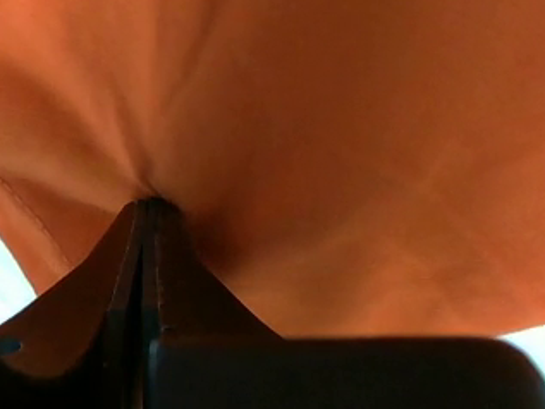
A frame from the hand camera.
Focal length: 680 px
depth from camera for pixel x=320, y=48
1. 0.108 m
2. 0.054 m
1
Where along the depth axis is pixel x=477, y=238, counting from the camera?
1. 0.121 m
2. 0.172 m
1
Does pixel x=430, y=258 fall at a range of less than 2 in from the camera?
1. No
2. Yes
1
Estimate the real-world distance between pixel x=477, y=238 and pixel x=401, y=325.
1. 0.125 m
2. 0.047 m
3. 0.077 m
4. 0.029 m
4
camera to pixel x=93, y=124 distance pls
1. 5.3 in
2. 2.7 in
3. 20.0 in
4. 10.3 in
1
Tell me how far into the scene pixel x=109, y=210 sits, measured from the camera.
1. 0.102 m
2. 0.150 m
2
